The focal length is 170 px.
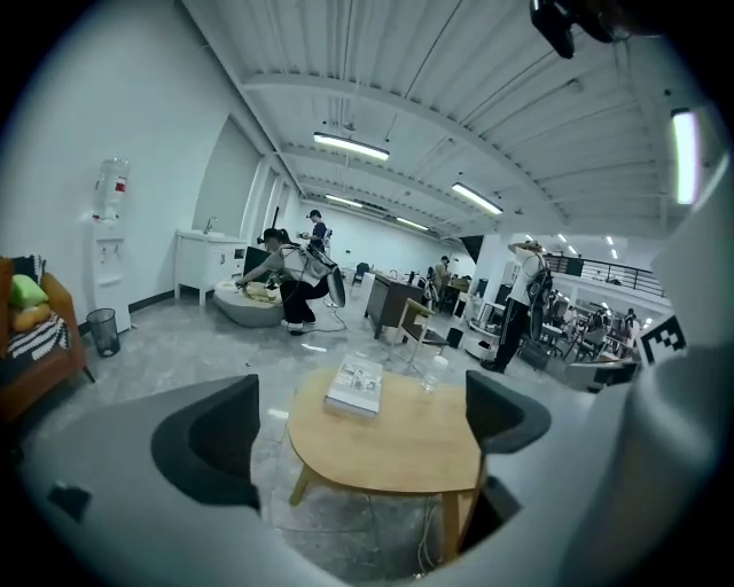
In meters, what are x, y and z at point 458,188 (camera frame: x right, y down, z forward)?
(1.588, -1.783, 2.517)

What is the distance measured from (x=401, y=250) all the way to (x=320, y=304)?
9.489 feet

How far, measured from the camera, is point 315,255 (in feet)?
5.366

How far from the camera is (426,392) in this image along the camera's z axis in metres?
0.650

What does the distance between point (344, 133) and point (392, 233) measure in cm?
278.4

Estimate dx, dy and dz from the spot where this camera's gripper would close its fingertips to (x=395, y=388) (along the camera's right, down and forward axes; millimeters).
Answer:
(110, 339, 535)

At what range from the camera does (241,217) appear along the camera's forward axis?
2.776 metres

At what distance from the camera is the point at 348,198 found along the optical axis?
173.41 inches

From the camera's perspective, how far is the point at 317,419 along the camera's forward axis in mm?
417

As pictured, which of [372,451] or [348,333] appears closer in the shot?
[372,451]

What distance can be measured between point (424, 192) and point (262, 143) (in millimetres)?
3419

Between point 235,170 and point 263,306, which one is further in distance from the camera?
point 235,170

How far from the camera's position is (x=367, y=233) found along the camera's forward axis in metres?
4.520

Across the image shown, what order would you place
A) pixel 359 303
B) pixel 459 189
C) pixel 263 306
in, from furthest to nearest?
1. pixel 359 303
2. pixel 459 189
3. pixel 263 306

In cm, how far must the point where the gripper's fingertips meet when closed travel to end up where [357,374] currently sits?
57.0

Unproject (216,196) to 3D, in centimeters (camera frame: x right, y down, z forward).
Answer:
(-218.5, -139.4, 186.0)

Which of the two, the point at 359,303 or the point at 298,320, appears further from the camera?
the point at 359,303

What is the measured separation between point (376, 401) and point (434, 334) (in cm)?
120.7

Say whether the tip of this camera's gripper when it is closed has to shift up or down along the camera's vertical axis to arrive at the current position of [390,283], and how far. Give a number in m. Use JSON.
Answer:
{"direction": "up", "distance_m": 0.147}

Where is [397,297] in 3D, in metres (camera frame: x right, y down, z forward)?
(0.373, 0.068, 2.032)

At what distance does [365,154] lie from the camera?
276.2 centimetres

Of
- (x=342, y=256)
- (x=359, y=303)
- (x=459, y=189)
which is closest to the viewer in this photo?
(x=459, y=189)

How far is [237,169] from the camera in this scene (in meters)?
2.125

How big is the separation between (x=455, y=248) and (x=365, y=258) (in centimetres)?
275.9

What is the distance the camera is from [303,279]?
161.9cm

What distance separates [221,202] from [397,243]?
4.049 m

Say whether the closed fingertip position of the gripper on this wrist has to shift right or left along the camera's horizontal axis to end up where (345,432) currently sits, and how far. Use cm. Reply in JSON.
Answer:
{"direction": "left", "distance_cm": 6.3}
